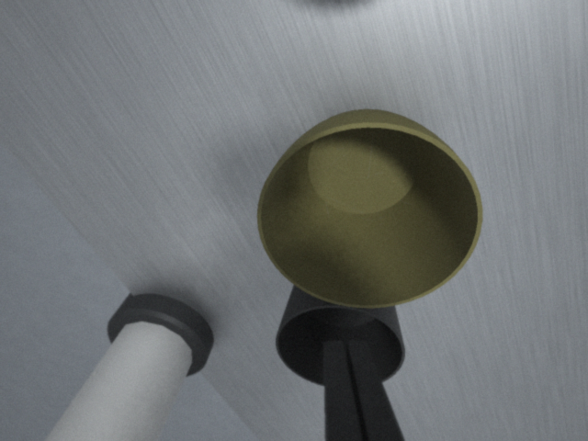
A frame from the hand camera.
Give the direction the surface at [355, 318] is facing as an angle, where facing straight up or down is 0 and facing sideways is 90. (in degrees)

0

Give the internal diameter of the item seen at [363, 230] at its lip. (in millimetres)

88

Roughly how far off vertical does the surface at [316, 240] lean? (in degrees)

13

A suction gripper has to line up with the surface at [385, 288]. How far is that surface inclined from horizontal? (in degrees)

84

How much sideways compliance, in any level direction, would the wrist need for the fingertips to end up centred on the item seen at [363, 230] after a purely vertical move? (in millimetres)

16

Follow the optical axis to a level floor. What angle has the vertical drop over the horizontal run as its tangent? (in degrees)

56

